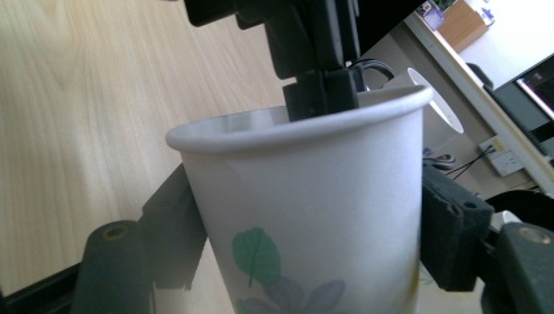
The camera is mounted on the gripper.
Q: Need depth of the cup @ 314,209 from the camera.
A: About 0.054 m.
Q: Which object has the greater depth, the spot at pixel 187,275 or the spot at pixel 52,230?
A: The spot at pixel 52,230.
Q: So how far away from us is the spot at pixel 518,212 in this picture?
A: About 0.802 m.
Q: Would you say the spot at pixel 512,50 is behind the spot at pixel 115,285, depth-wise, from the camera's view? Yes or no?
A: Yes.
